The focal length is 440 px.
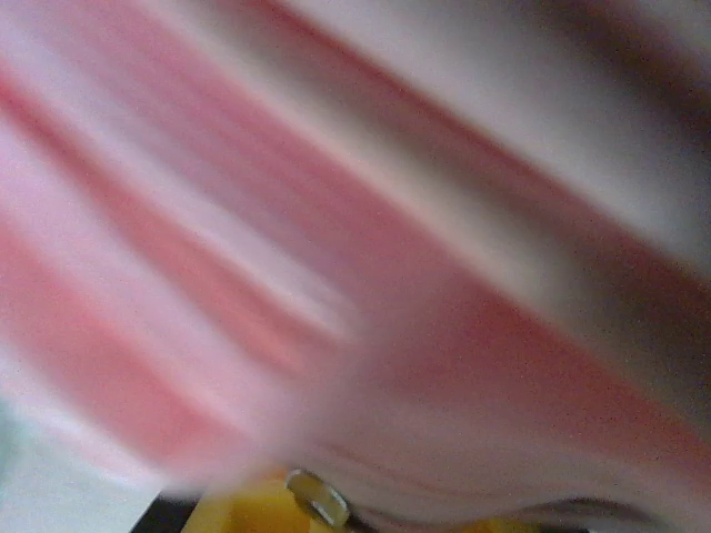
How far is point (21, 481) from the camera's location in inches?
5.72

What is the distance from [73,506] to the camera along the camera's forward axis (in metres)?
0.142

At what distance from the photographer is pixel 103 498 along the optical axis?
0.460 feet

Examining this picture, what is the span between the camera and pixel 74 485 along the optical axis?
14.2 centimetres
